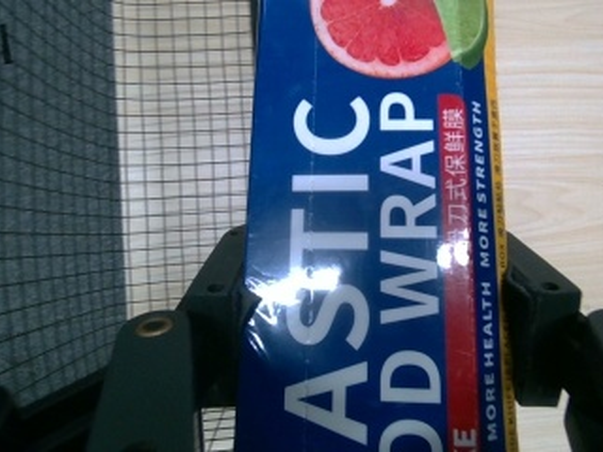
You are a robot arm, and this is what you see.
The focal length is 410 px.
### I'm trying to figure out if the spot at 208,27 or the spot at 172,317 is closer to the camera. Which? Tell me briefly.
That would be the spot at 172,317.

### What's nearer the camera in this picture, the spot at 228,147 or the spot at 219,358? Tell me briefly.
The spot at 219,358 is in front.

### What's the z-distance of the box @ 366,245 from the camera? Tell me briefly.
The depth is 7.6 centimetres.

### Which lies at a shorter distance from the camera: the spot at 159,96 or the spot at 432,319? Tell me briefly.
The spot at 432,319 is nearer the lens.

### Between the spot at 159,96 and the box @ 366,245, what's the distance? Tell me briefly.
Best guess: 33.7 centimetres.

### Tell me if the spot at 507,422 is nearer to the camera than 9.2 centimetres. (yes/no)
Yes.

